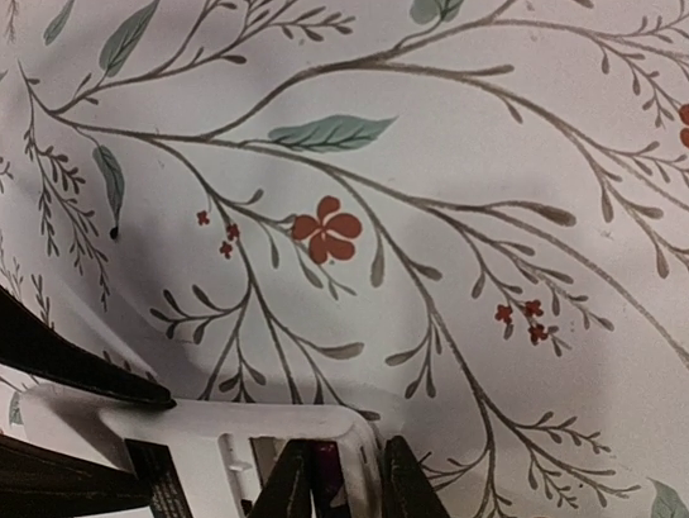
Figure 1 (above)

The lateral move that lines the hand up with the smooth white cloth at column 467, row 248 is 2.5 cm right.
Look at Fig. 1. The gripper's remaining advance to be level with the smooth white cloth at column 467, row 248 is 1.4 cm.
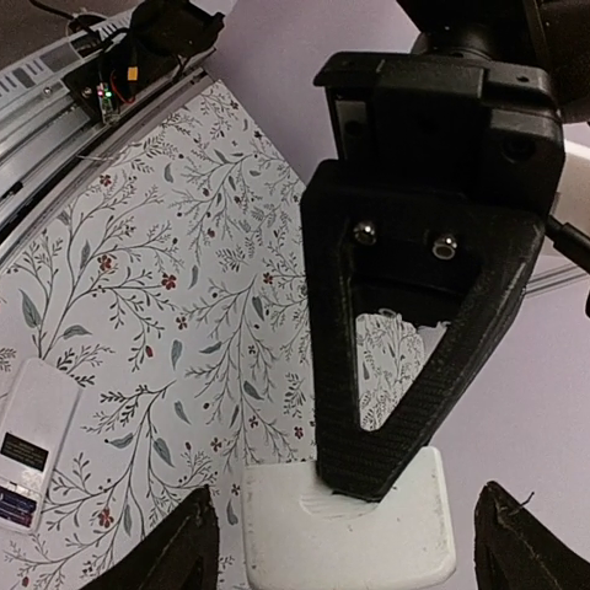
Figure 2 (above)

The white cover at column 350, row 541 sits 1.2 cm from the gripper's fingertips.
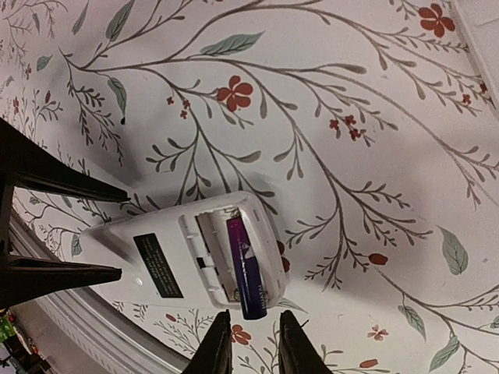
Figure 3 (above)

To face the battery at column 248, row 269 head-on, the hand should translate 0.2 cm left and 1.2 cm up.
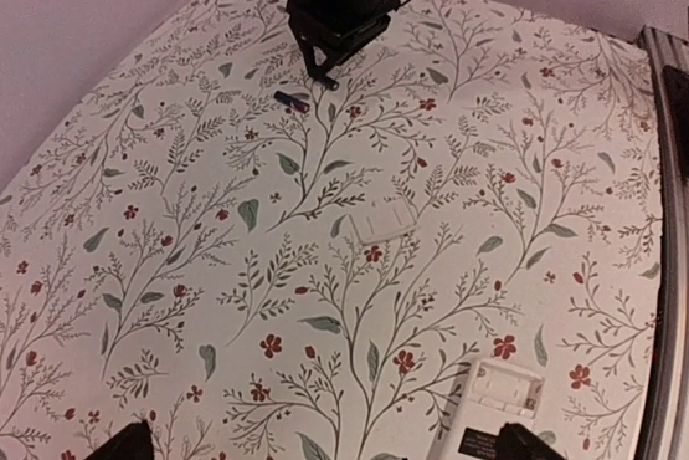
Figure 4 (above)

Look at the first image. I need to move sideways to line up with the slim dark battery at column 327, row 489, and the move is 0.4 cm left.
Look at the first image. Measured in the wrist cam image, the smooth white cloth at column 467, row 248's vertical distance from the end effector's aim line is 4.7 cm up.
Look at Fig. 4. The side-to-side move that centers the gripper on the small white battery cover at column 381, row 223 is 4.6 cm right.
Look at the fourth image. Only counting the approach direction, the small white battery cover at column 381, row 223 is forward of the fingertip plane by 25.1 cm.
